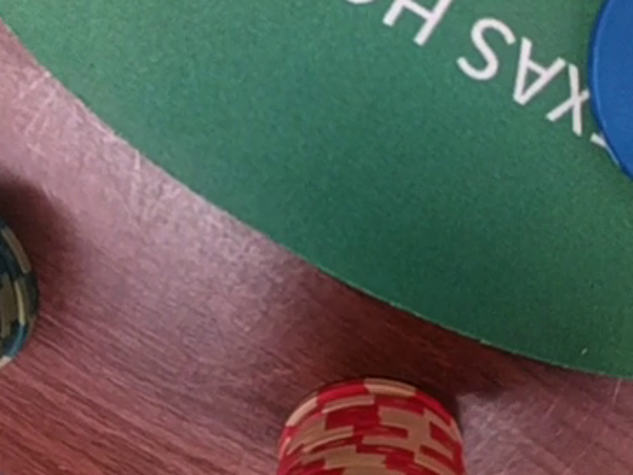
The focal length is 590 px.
The range from the camera to the surface at x=443, y=44 is 92 mm.
From the surface at x=616, y=250 to the surface at x=606, y=442 it is 48 mm.
The range from the camera to the surface at x=35, y=401 is 131 mm.
Looking at the surface at x=385, y=32 and the surface at x=606, y=442, what sits nearer the lens is the surface at x=385, y=32.
